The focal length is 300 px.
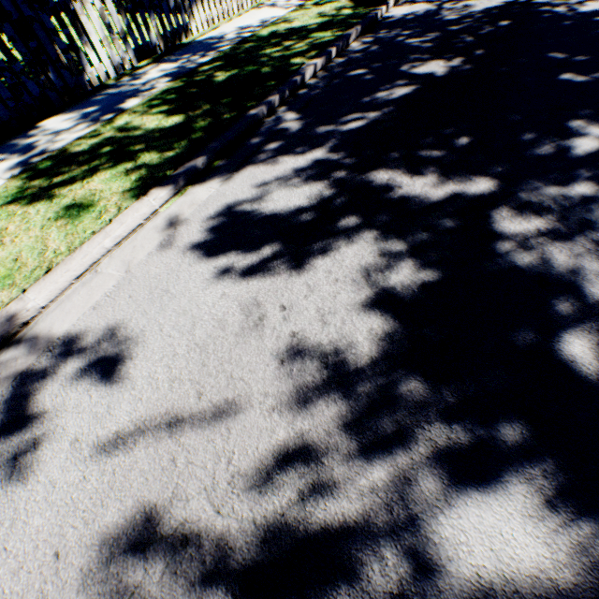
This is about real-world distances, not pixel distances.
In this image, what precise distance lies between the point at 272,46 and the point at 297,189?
4223mm

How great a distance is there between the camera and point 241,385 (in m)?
1.88

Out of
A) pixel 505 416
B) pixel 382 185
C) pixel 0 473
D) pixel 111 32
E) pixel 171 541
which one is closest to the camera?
pixel 171 541

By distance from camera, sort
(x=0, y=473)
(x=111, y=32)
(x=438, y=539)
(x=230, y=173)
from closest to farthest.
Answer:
(x=438, y=539)
(x=0, y=473)
(x=230, y=173)
(x=111, y=32)

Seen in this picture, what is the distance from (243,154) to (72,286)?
227 cm

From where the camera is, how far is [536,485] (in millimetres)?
1427

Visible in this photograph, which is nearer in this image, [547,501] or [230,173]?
[547,501]

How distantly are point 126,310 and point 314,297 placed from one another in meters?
1.47

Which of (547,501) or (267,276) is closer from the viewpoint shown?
(547,501)

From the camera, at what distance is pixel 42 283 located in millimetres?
2465

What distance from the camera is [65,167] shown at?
359 centimetres

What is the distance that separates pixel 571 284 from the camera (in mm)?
2033

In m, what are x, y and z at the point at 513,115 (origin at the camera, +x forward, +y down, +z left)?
(3.36, -2.06, -2.40)

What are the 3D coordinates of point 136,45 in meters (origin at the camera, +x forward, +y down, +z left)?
(5.58, -4.73, 3.04)

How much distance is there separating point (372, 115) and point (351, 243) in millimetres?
2265

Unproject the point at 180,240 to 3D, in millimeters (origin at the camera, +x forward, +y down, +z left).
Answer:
(2770, -550, 1103)

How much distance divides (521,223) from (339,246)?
1470 mm

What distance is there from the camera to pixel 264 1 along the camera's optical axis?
7.55 m

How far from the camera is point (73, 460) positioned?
174 cm

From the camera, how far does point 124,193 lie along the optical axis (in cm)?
312

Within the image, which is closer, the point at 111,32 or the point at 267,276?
the point at 267,276

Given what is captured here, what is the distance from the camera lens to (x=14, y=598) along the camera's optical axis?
4.60ft

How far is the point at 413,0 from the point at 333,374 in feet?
28.8
